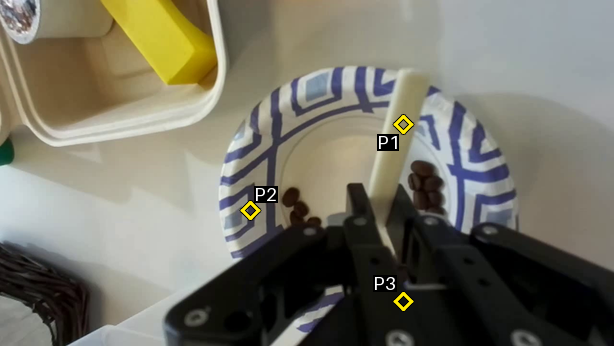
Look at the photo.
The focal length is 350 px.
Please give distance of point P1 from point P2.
10.2 centimeters.

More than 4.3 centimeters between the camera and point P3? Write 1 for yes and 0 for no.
1

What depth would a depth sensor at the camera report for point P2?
20.0 centimeters.

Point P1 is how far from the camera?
13.8 centimeters.

